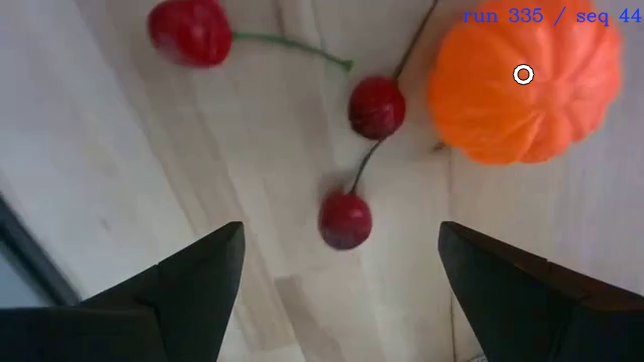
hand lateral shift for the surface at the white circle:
Right: 42 mm.
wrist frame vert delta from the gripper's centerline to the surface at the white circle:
Up: 52 mm.
